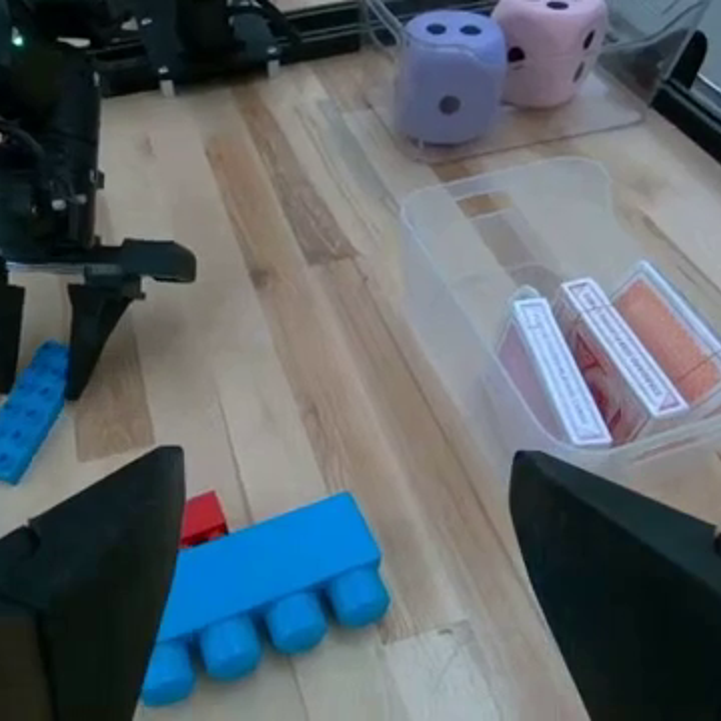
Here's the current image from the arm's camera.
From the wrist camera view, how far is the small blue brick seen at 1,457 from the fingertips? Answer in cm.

It's 31.9 cm.

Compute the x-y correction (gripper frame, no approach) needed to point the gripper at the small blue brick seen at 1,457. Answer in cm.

It's 17.6 cm left and 12.5 cm down.

